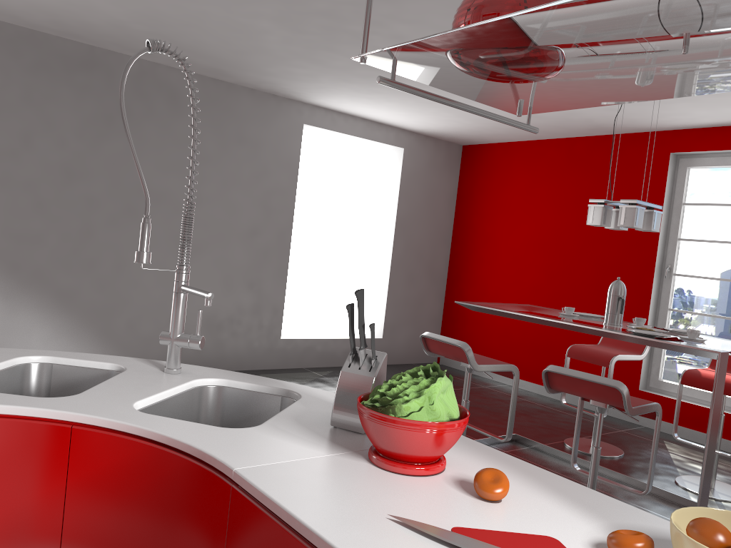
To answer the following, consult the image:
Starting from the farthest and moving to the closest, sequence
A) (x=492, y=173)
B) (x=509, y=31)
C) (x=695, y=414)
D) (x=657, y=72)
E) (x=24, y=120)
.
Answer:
(x=492, y=173)
(x=695, y=414)
(x=24, y=120)
(x=657, y=72)
(x=509, y=31)

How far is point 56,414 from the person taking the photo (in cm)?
137

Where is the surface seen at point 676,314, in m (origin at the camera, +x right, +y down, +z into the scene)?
(2.71, 0.35, 5.52)

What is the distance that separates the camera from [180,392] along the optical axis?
1701 millimetres

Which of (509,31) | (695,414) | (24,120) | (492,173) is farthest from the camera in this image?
(492,173)

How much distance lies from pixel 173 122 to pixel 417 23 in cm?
257

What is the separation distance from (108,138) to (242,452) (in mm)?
4426

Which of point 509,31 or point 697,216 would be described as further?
point 697,216

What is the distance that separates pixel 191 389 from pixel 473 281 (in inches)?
225

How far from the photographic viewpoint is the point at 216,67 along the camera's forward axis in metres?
5.12

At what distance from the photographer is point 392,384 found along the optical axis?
1.30 meters

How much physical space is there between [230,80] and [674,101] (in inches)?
141

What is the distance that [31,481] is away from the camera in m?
1.37

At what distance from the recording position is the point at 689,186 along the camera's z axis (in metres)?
5.50

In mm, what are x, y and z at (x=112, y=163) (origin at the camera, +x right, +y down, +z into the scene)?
(-2023, -888, 5062)

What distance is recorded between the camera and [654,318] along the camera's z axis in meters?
5.66

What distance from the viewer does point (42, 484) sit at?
137 cm

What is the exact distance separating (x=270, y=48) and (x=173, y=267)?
6.88 feet

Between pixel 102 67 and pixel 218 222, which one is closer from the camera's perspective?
pixel 102 67

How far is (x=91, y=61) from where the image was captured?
16.0 feet

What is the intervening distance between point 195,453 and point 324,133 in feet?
18.2

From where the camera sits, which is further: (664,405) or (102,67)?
(664,405)

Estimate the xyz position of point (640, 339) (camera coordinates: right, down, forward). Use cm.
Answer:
(141, 33, 324)
